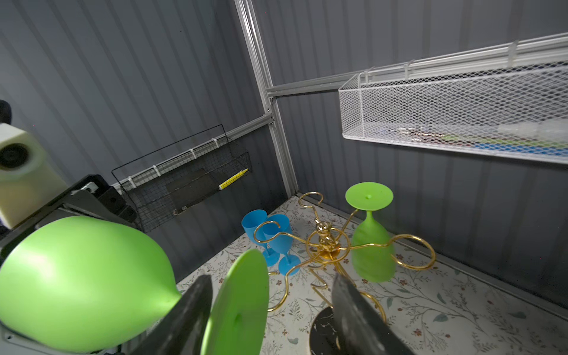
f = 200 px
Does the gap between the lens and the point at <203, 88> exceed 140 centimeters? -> no
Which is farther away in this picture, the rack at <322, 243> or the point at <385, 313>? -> My answer is the point at <385, 313>.
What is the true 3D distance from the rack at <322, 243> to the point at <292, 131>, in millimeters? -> 611 millimeters or so.
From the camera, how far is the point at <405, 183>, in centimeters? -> I'd estimate 55.4 centimeters.
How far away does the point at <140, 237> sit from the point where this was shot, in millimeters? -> Roughly 155 millimeters from the viewpoint.
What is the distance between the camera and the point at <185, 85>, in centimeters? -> The point at <185, 85> sits about 66.2 centimeters away.
